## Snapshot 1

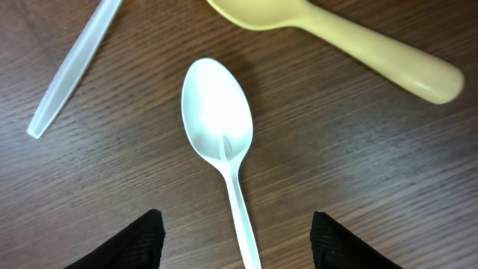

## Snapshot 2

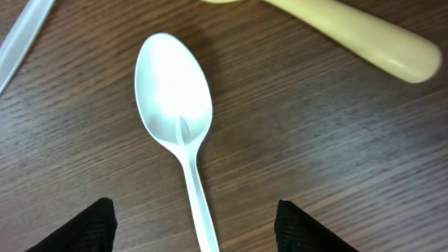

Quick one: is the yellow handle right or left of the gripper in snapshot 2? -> right
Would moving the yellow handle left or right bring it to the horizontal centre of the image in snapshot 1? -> left
